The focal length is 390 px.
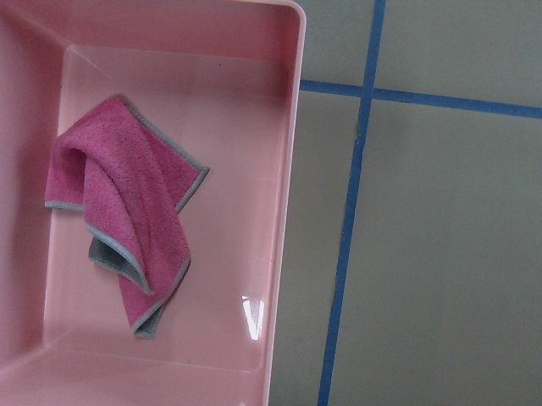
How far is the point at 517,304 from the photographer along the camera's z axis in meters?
0.38

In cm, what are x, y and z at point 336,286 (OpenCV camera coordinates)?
(6.3, 8.3, 38.2)

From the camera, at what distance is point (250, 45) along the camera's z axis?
0.35m

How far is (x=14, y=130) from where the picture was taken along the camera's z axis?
1.093 ft

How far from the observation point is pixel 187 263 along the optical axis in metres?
0.38

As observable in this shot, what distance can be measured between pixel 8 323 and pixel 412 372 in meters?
0.38

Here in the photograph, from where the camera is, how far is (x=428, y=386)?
1.252 feet

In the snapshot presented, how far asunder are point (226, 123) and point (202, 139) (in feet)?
0.09

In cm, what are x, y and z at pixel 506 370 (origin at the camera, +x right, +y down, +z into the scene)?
(22.7, 16.4, 37.8)

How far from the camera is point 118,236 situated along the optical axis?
32.0 centimetres

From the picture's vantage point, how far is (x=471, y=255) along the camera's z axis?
37.5 cm

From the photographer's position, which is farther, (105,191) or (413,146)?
(413,146)

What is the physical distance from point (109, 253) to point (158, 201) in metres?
0.07

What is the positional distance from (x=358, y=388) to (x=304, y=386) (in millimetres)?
53

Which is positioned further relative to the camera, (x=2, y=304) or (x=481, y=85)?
(x=481, y=85)

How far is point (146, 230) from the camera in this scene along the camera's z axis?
0.35 meters

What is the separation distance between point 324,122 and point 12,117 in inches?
10.79

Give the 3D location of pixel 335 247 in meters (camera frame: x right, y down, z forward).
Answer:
(0.062, 0.045, 0.380)

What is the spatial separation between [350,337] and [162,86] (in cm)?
30.5

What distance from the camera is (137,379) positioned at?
36.2 centimetres
